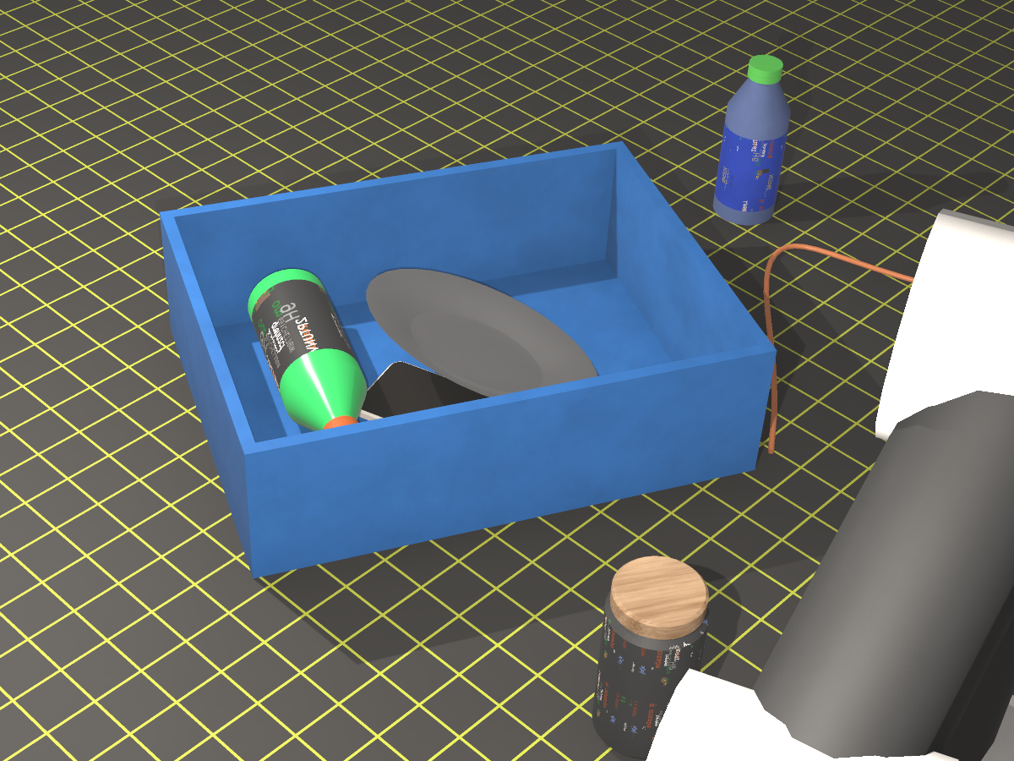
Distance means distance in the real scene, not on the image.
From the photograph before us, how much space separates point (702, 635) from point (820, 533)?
26.3cm

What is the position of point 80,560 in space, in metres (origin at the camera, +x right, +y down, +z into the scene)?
(-0.308, 0.130, 1.260)

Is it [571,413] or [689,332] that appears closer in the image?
[571,413]

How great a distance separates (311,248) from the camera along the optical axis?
145.3cm

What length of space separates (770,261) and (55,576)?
695 millimetres

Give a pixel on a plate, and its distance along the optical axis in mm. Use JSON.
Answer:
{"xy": [474, 333], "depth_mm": 1443}

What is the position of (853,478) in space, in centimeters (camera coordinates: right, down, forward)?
(27.1, 7.6, 136.6)

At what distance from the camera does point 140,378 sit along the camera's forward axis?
1419 mm

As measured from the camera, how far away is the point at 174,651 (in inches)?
47.18

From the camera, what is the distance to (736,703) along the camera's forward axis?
0.664m

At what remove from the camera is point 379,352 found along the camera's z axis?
1.455 m

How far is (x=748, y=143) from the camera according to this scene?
1574 mm

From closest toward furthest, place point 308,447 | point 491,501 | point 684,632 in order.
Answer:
point 684,632 → point 308,447 → point 491,501

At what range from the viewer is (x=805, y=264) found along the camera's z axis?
1585 millimetres

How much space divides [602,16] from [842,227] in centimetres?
44.6

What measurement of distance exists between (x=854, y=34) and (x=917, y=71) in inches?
3.74

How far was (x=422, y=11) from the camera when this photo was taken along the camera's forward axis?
1920 mm

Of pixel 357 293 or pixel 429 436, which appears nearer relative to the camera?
pixel 429 436
